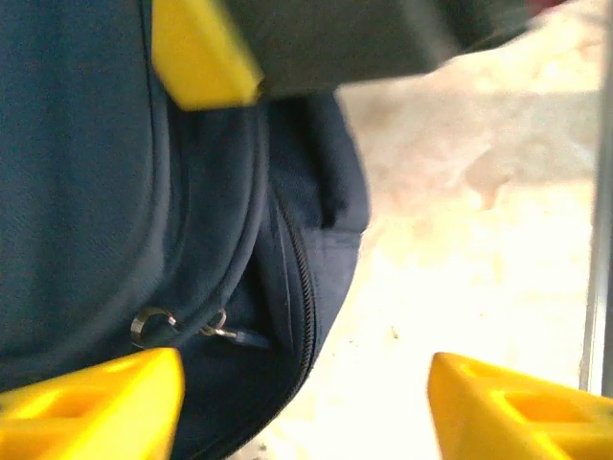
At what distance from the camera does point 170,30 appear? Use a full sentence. Point 170,30 lies at roughly 81 millimeters from the camera.
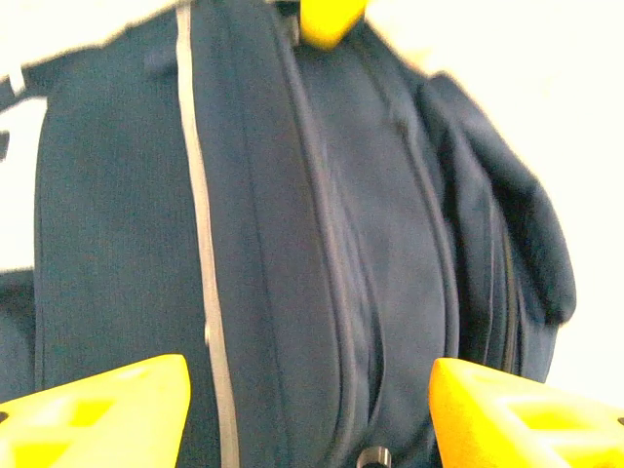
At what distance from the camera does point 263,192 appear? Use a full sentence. Point 263,192 lies at roughly 145 millimeters from the camera.
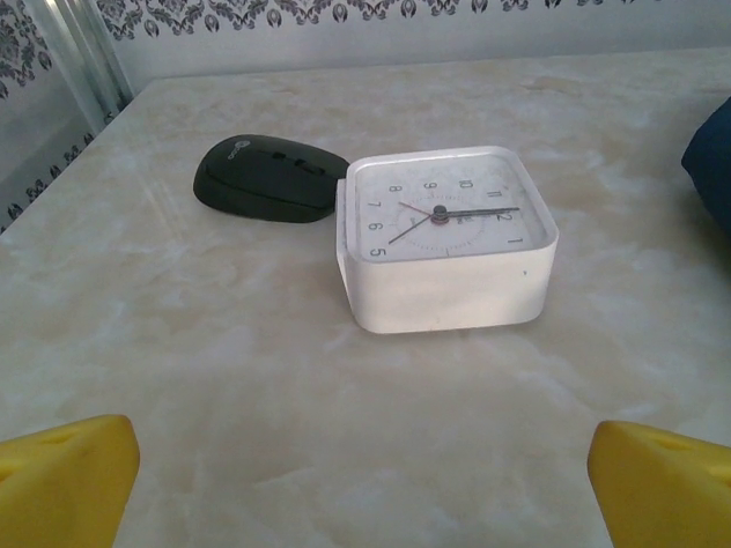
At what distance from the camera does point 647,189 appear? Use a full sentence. Point 647,189 lies at roughly 257 millimeters from the camera.
